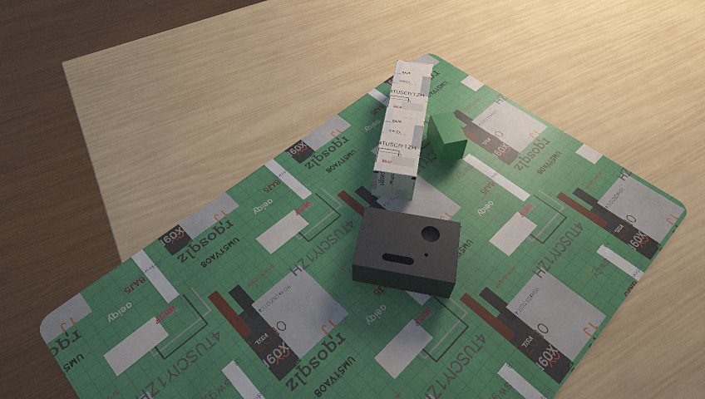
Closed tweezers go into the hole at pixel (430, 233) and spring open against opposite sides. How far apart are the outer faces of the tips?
2.1 centimetres
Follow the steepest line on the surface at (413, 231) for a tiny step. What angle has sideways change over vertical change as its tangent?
90°
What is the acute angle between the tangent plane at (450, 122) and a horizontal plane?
0°
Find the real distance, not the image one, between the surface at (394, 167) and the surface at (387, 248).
10.8 centimetres
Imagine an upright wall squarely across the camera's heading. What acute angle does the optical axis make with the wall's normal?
55°
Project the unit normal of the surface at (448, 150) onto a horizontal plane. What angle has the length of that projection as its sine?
90°
